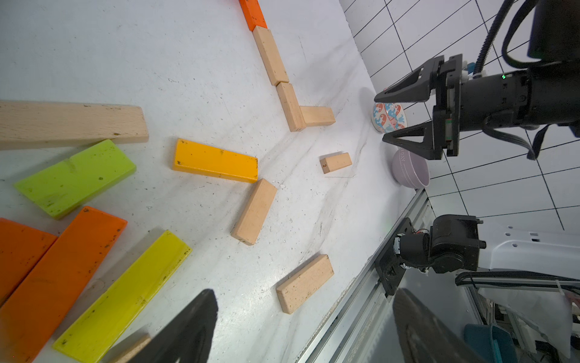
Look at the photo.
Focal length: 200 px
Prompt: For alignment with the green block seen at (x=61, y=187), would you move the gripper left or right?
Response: left

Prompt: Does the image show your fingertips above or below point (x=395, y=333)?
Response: above

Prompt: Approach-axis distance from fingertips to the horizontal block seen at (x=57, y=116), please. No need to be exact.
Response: roughly 4 in

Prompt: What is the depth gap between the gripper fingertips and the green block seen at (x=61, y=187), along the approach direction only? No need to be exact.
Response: roughly 3 in

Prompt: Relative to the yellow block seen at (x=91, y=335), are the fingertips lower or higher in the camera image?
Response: higher

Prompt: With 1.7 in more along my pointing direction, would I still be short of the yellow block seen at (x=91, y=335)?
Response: nope

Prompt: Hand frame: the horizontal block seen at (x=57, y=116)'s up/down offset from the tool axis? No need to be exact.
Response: 2 in up

